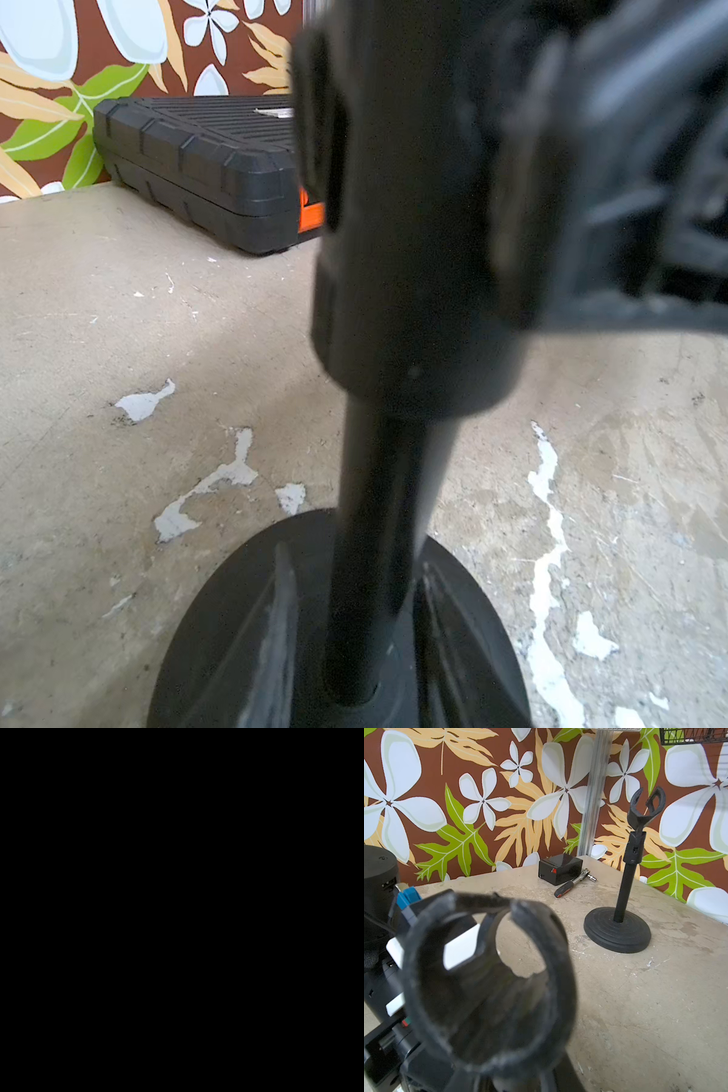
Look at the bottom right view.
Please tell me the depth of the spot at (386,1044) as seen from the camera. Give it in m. 0.112 m
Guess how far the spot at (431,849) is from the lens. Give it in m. 0.524 m
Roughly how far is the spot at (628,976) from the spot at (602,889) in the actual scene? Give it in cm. 26.3 cm
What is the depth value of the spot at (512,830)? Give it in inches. 24.7 in
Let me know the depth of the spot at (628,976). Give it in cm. 32.9 cm
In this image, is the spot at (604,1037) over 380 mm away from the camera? Nope
